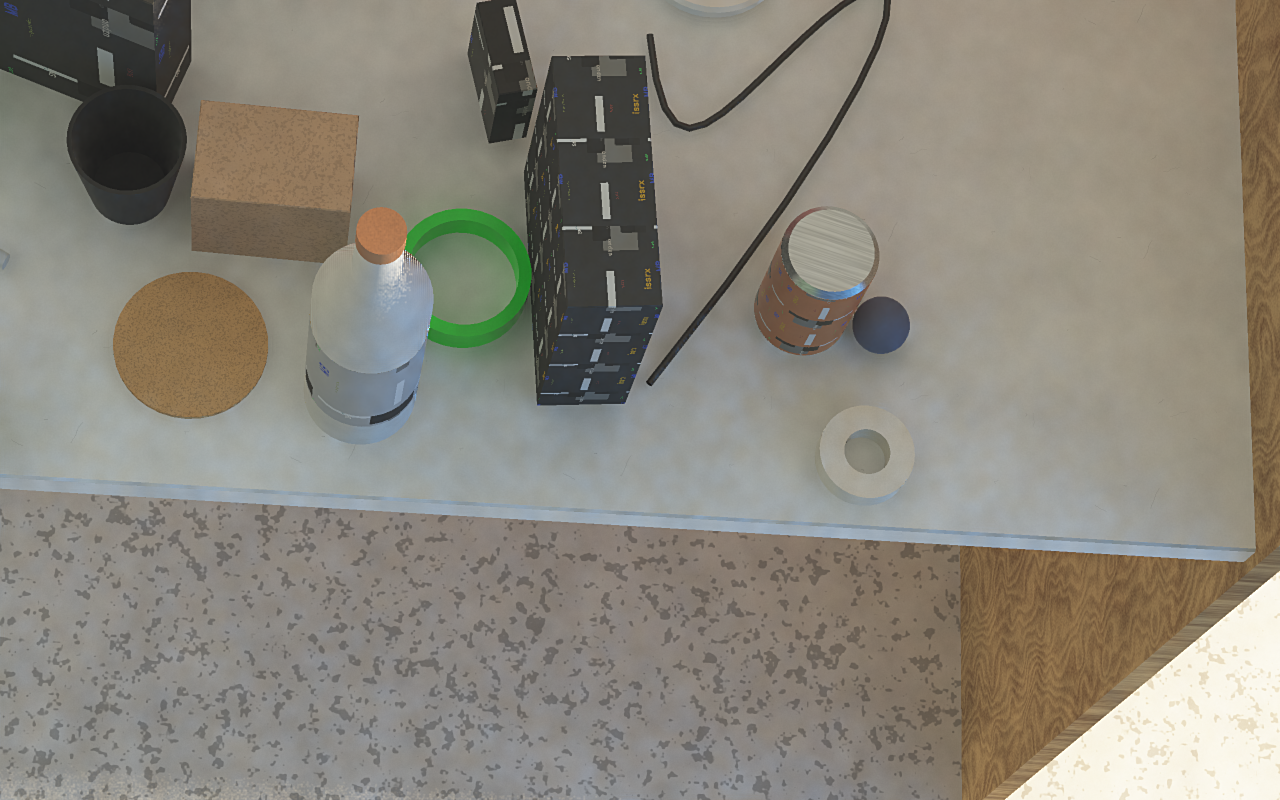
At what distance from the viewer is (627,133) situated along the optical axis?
6.690 feet

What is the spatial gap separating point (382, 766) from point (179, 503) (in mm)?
322

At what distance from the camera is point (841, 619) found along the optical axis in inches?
123.26

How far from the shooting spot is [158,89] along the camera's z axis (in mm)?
2149

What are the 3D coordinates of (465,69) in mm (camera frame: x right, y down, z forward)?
(-123, -233, 2255)

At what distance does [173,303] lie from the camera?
2.169 m

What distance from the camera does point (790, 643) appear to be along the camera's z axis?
3.117 meters

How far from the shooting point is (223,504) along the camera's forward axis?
3089 millimetres

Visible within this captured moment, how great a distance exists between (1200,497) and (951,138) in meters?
0.310

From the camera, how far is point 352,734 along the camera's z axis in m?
3.035

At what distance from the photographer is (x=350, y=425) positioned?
83.51 inches

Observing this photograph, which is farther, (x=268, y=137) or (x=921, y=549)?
(x=921, y=549)

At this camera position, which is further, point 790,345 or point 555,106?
point 790,345

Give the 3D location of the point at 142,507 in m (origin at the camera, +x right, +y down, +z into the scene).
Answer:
(-0.478, 0.103, 3.078)

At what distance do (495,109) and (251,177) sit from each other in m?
0.183

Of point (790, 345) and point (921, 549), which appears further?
point (921, 549)

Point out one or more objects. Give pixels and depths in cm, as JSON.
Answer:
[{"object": "ball", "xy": [881, 325], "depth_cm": 219.2}, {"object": "box", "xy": [502, 70], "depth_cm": 216.4}]

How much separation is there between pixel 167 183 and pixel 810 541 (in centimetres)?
117.3
